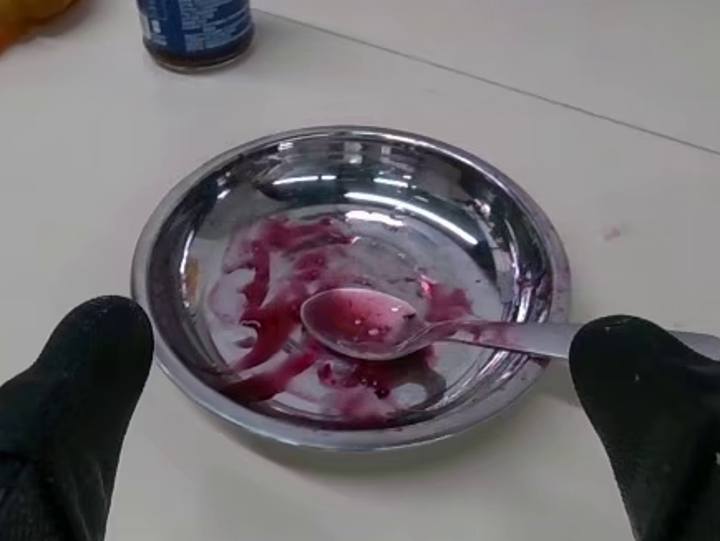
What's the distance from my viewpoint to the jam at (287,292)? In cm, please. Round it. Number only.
23
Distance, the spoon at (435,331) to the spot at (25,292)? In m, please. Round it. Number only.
0.15
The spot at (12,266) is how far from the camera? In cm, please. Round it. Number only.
23
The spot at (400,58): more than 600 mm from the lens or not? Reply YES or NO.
NO
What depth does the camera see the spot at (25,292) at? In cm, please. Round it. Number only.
23
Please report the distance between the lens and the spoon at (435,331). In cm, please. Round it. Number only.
21
